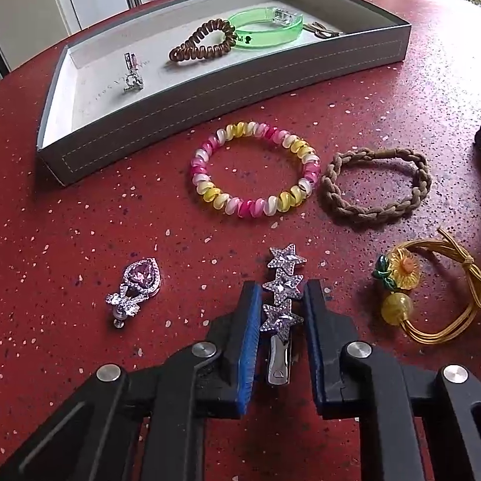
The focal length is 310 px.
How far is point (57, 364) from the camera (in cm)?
11.2
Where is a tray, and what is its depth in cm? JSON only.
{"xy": [91, 124], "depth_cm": 15.3}
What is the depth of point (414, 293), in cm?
12.7
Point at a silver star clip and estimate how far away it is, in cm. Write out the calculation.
Pixel: (286, 257)
Edges: (273, 257), (306, 261)
Apparent span = √((306 - 273)² + (261 - 257)²) = 33 px
Real span ≈ 1.4 cm
Distance = focal length · real span / apparent span = 310 · 1.4 / 33 = 13.2 cm
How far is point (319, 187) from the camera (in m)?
0.162
